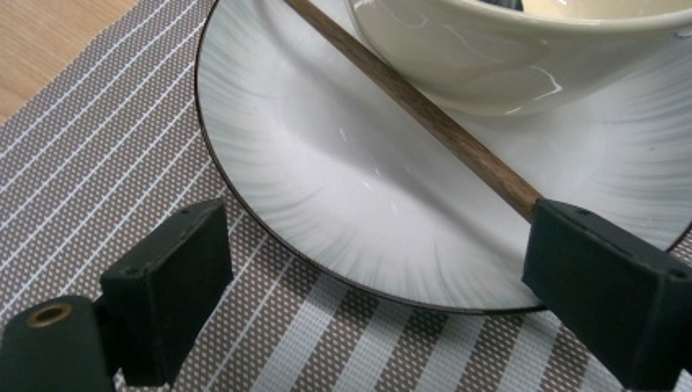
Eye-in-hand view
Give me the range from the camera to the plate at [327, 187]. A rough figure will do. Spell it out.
thirteen centimetres

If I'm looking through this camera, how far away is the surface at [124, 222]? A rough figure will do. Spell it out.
fourteen centimetres

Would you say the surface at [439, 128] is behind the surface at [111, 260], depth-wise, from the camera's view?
no

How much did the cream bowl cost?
I can't tell from the photo.

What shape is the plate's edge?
Curved and rounded.

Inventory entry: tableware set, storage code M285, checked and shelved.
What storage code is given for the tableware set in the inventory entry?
The storage code for the tableware set is M285.

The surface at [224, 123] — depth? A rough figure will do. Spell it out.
twelve centimetres

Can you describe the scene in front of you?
A white plate with a dark rim sits on a striped grey-brown and white woven mat, with a light wooden surface showing at one corner. A glossy cream bowl and a thin brown wooden stick rest on the plate. Two dark gripper fingers reach in from the lower left and right.

